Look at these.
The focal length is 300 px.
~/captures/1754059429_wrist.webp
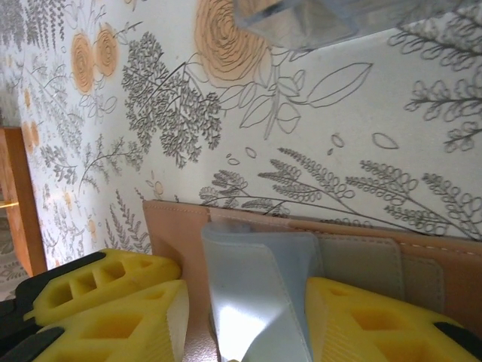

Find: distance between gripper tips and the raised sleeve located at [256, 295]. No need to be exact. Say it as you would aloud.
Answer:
twenty-four millimetres
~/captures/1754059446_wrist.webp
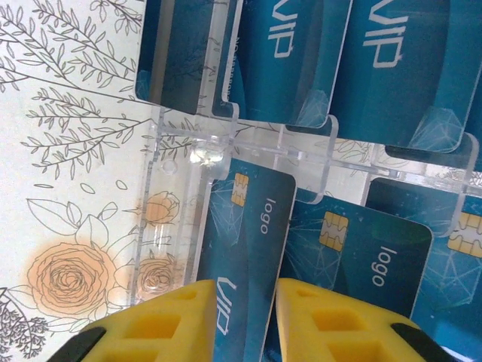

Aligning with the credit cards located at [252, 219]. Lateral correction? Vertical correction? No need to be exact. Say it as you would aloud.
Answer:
right: two millimetres / up: fifteen millimetres
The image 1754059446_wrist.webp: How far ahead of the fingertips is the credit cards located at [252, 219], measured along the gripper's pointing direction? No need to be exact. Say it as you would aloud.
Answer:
nineteen millimetres
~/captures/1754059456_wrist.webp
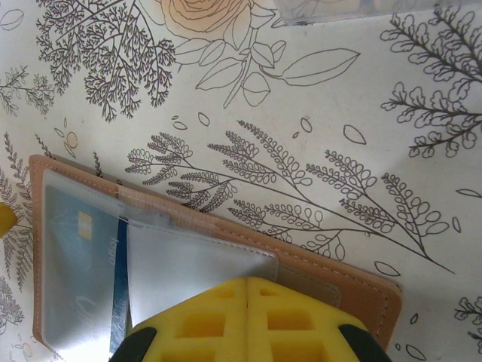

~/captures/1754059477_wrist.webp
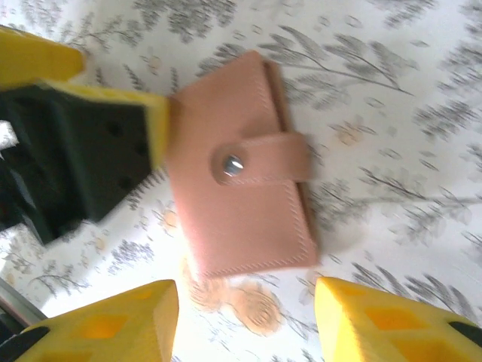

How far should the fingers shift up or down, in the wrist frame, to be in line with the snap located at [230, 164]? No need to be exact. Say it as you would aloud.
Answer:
up: eighteen millimetres
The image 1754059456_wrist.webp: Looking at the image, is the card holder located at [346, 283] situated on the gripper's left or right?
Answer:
right
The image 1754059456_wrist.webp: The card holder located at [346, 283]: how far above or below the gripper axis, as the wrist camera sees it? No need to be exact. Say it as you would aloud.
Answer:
up: eleven millimetres
